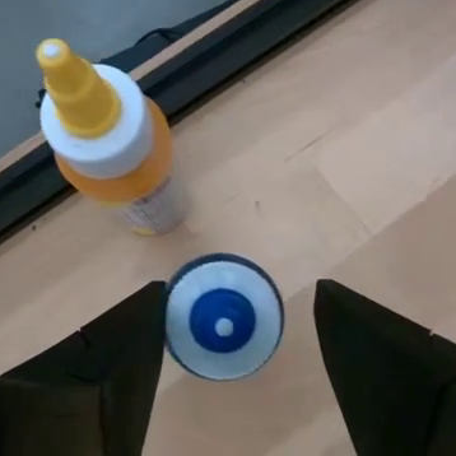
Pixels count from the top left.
If the blue-capped bottle @ (223, 317) were pushed toward the left edge of the photo, would it get horizontally farther from the orange bottle @ (108, 135)?
=> no
Suppose a hand passes sideways just in front of the lens, blocking the blue-capped bottle @ (223, 317) later than the orange bottle @ (108, 135). From which side, right or left, did it enter?
=> left
In image coordinates where y increases downward, which object has the bigger y value: the blue-capped bottle @ (223, 317) or the orange bottle @ (108, 135)?
=> the blue-capped bottle
